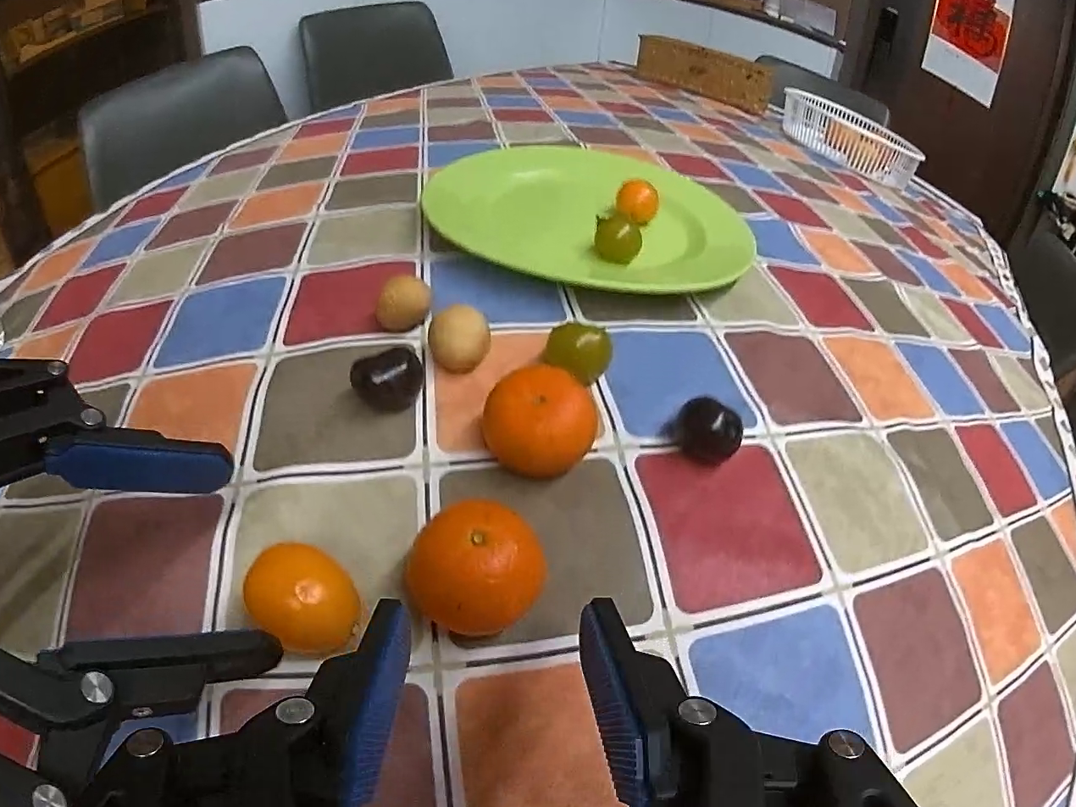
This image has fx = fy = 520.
Sweeping your eyes across from the right edge, would the white basket at (823, 126) be seen before or after the midpoint? -> before
Taking x to grow rightward, would the offset dx = x_centre - x_object for the wicker box at (720, 76) be negative or positive? -> negative
Poking the wicker box at (720, 76) so it moves away from the image's vertical centre line: right or left side? -> left
Moving your eyes upward from the bottom of the picture, which do you hit first: the small orange fruit at (475, 574) or the green tomato at (616, 233)? -> the small orange fruit
